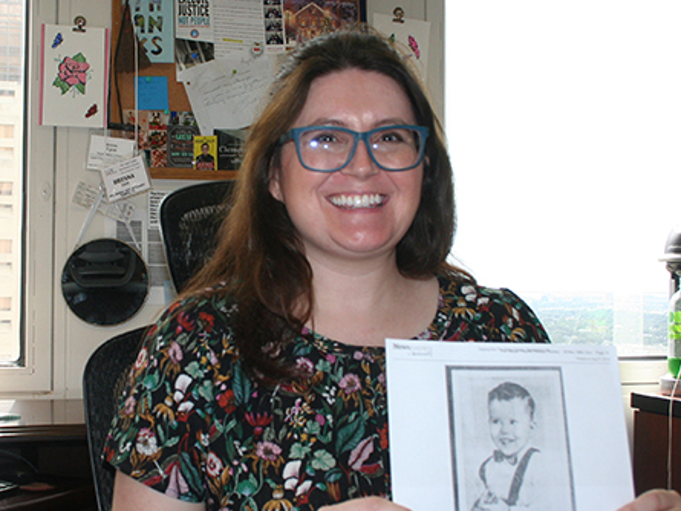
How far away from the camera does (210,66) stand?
6.99ft

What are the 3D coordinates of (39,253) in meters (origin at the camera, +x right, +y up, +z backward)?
(-0.76, 0.01, -2.01)

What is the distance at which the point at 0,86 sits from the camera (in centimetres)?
203

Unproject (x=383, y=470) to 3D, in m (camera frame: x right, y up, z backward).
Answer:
(0.05, -0.26, -1.01)

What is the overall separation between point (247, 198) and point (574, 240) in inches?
62.0

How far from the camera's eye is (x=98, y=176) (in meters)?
2.05

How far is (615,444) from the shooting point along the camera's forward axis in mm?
798

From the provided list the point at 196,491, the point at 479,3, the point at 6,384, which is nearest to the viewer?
the point at 196,491

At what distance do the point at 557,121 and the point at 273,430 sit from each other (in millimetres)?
1789

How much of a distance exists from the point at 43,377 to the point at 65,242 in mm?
346

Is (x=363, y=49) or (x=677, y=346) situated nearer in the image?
(x=363, y=49)

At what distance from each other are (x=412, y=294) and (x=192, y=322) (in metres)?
0.34

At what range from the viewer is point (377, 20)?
2302 millimetres

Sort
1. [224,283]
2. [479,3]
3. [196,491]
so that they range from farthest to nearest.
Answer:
[479,3] → [224,283] → [196,491]

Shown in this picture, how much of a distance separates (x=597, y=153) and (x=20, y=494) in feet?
6.24

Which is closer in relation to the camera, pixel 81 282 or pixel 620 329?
pixel 81 282

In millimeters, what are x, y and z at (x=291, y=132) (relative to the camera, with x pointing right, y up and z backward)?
(-67, 168, -1126)

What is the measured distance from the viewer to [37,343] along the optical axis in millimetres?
2011

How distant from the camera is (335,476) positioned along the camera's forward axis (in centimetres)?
100

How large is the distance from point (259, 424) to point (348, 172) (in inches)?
13.8

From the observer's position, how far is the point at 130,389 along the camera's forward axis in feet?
3.34

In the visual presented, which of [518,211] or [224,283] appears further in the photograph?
[518,211]

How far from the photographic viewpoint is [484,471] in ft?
2.46
